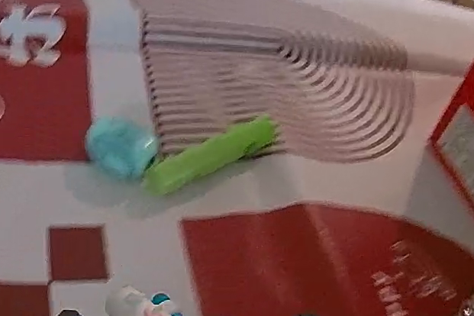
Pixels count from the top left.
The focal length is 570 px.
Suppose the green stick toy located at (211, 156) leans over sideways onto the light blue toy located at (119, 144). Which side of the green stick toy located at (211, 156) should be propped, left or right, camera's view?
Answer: left
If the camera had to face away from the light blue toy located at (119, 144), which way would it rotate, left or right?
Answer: right
